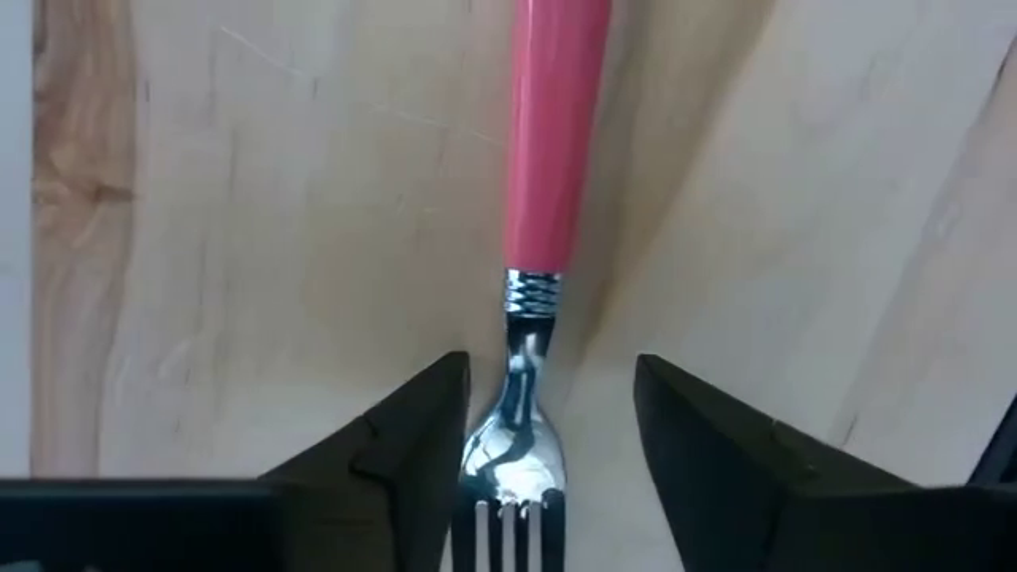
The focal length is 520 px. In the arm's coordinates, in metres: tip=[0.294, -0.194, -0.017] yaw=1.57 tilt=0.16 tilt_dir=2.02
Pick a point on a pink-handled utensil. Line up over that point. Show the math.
Pink-handled utensil: at (510, 510)
Where the gripper would land: (560, 379)
Error right in the picture ≈ -0.012 m
Error up in the picture ≈ -0.026 m
Picture right, in the arm's axes = (cos(yaw), sin(yaw)) = (cos(1.57), sin(1.57)) = (0.001, 1.000)
Picture up, in the arm's axes = (-sin(yaw), cos(yaw)) = (-1.000, 0.001)
Move = error right * picture right + error up * picture up = -0.012 * (0.001, 1.000) + (-0.026) * (-1.000, 0.001) = (0.026, -0.012) m
Goal = tip + move = (0.294, -0.194) + (0.026, -0.012) = (0.320, -0.206) m
Length of the move = sqrt(0.026^2 + (-0.012)^2) = 0.029 m
Lined up to begin with (within 0.02 m)? 0.029 >= 0.02, so no
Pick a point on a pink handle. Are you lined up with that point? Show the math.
Pink handle: at (560, 24)
Where the gripper would land: (560, 379)
Error right in the picture ≈ -0.003 m
Error up in the picture ≈ 0.066 m
Picture right, in the arm's axes = (cos(yaw), sin(yaw)) = (cos(1.57), sin(1.57)) = (0.001, 1.000)
Picture up, in the arm's axes = (-sin(yaw), cos(yaw)) = (-1.000, 0.001)
Move = error right * picture right + error up * picture up = -0.003 * (0.001, 1.000) + 0.066 * (-1.000, 0.001) = (-0.066, -0.003) m
Goal = tip + move = (0.294, -0.194) + (-0.066, -0.003) = (0.228, -0.197) m
Length of the move = sqrt((-0.066)^2 + (-0.003)^2) = 0.066 m
Lined up (within 0.02 m)? 0.066 >= 0.02, so no
